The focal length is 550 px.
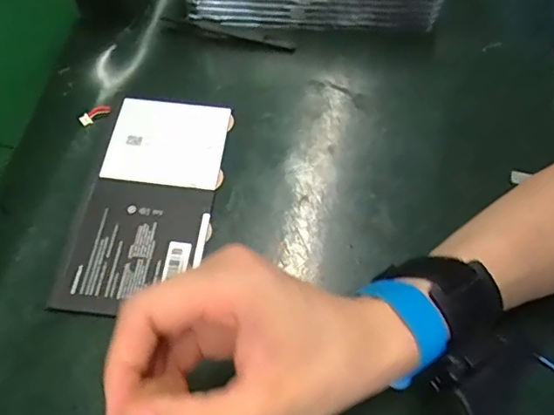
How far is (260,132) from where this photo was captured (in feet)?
1.335

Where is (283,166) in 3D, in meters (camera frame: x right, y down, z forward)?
(0.004, -0.030, 0.392)

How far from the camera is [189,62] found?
17.16 inches

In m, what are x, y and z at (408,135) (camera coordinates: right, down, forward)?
(0.100, -0.055, 0.415)

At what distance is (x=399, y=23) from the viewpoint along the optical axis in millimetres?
453

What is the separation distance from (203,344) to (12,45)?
0.369m

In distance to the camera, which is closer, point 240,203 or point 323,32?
point 240,203

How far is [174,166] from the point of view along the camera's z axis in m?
0.392

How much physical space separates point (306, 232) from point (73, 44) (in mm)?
240

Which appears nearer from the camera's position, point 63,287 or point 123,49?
point 63,287

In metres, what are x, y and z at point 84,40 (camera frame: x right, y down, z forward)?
(-0.152, -0.132, 0.432)

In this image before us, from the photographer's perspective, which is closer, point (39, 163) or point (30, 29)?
point (39, 163)

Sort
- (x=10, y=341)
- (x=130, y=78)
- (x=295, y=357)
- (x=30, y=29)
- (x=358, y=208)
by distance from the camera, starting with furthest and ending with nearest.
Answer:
(x=30, y=29) → (x=130, y=78) → (x=358, y=208) → (x=10, y=341) → (x=295, y=357)

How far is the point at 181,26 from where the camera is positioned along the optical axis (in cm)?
44.9

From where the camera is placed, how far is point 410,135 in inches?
16.33

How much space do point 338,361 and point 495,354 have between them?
0.371 ft

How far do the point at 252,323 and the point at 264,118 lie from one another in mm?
217

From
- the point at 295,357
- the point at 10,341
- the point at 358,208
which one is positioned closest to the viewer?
the point at 295,357

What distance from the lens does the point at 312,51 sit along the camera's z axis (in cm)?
45.6

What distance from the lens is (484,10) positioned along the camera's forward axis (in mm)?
548

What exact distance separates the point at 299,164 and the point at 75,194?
158 mm

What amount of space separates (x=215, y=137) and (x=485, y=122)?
0.207 m

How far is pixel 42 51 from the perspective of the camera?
0.501 meters
